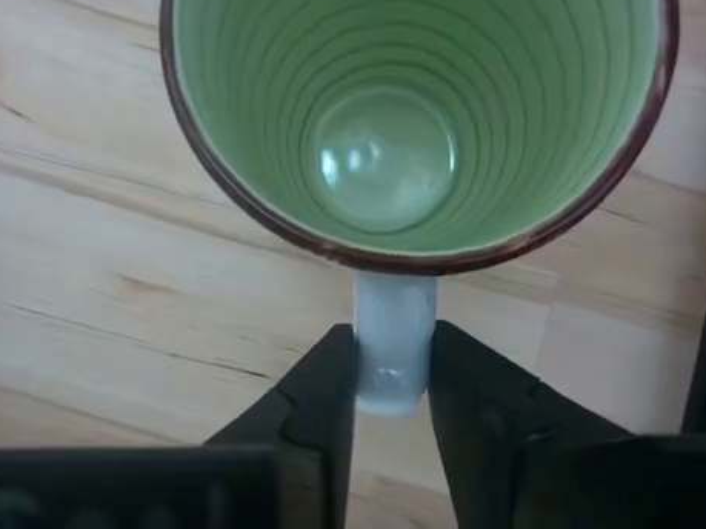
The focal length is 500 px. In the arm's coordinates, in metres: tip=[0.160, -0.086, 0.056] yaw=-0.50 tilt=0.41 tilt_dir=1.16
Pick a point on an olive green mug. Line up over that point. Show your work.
Olive green mug: pixel (412, 114)
Going straight down, the gripper lands at: (385, 339)
Offset right in the image ≈ 0.010 m
Offset up in the image ≈ 0.063 m
Image right, in the arm's axes = (cos(yaw), sin(yaw)) = (cos(-0.50), sin(-0.50)) = (0.878, -0.479)
Image up, in the arm's axes = (-sin(yaw), cos(yaw)) = (0.479, 0.878)
Move = offset right × image right + offset up × image up = 0.010 × (0.878, -0.479) + 0.063 × (0.479, 0.878) = (0.039, 0.051) m
Goal = tip + move = (0.160, -0.086) + (0.039, 0.051) = (0.199, -0.035) m
Length of the move = √(0.039² + 0.051²) = 0.064 m
Lined up before moving (within 0.02 m)? 0.064 ≥ 0.02, so no
